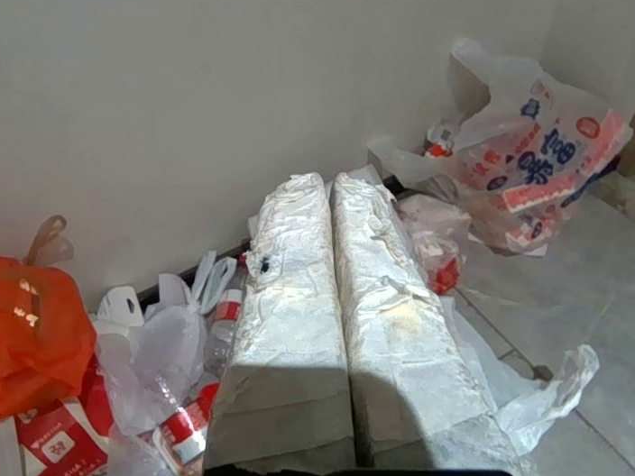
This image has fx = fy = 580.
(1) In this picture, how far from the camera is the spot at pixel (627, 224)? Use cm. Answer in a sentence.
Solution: In camera coordinates, the spot at pixel (627, 224) has a depth of 107.4 cm.
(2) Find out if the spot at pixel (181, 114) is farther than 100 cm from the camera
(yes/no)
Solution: No
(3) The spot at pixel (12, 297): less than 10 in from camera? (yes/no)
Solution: No
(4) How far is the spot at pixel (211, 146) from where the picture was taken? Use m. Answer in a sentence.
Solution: The depth of the spot at pixel (211, 146) is 0.802 m.
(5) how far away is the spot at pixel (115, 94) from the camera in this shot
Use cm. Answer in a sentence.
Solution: In this image, the depth of the spot at pixel (115, 94) is roughly 66.8 cm.
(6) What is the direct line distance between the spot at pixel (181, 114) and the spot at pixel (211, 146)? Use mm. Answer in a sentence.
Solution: The direct distance between the spot at pixel (181, 114) and the spot at pixel (211, 146) works out to 75 mm.
